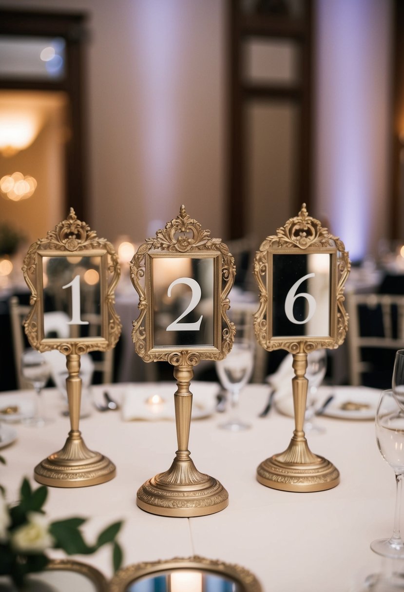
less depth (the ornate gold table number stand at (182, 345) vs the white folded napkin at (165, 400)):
the ornate gold table number stand
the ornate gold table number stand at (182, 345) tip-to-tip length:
1.4ft
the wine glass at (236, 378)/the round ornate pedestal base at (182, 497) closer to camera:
the round ornate pedestal base
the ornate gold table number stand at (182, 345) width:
0.4ft
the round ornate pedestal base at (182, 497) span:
0.4ft
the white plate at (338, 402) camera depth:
6.1ft
